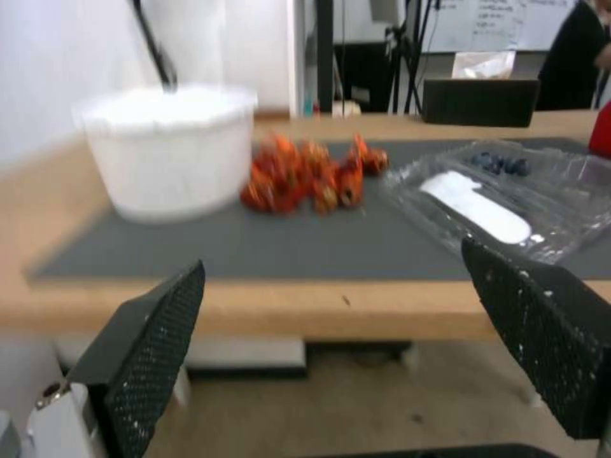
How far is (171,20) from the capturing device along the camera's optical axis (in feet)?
2.54

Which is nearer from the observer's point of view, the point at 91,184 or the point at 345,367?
the point at 91,184

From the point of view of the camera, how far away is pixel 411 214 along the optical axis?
1.168 feet

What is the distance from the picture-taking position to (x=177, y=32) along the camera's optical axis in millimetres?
785

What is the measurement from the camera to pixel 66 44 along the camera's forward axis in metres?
0.78

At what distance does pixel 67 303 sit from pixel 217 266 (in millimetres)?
124

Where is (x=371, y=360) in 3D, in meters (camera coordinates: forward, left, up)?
(1.238, -0.264, -0.390)

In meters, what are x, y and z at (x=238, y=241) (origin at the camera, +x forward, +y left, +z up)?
(0.330, 0.071, -0.008)

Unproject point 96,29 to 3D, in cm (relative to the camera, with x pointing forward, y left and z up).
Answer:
(77.2, 52.9, 38.4)

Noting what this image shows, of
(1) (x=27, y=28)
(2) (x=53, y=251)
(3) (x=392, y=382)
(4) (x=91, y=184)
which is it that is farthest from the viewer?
(3) (x=392, y=382)

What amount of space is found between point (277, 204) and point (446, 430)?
968 mm

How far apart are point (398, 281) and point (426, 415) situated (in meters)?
0.97

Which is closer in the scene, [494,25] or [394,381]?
[394,381]

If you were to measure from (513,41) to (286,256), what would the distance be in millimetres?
3013

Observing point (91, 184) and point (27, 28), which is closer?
point (91, 184)

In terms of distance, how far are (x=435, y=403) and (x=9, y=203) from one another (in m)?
1.20

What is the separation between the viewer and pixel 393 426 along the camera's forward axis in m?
1.03

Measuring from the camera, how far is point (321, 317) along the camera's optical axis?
0.25m

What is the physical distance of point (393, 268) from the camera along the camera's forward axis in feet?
0.94

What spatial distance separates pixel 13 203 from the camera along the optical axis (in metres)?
0.42

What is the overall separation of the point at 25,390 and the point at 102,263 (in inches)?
45.69

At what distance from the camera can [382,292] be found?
26.2 centimetres

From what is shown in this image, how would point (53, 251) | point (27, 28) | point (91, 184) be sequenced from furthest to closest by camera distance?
point (27, 28) → point (91, 184) → point (53, 251)
